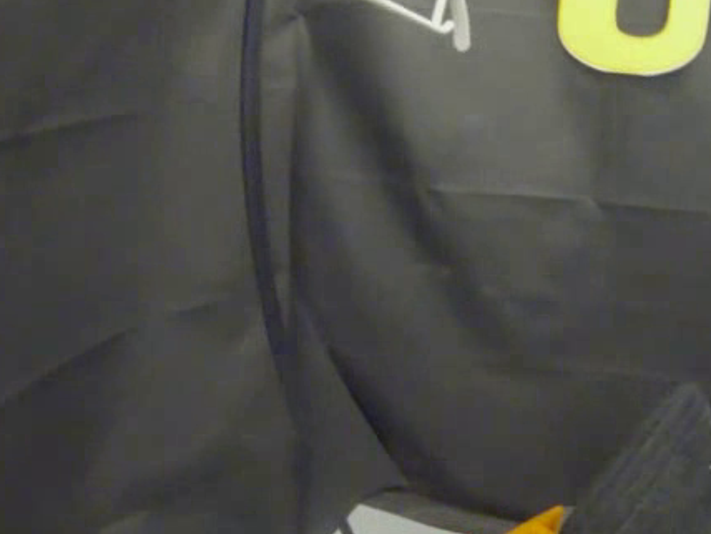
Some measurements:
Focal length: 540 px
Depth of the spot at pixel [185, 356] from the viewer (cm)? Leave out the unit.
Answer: 88
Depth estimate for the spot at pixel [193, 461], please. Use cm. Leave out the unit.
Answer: 89
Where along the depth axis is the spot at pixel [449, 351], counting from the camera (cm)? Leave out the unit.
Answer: 109
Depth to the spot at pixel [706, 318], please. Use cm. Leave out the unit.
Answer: 83
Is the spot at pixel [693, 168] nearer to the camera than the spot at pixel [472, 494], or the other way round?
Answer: spot at pixel [693, 168]
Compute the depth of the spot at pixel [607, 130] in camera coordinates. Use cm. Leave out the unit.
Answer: 84
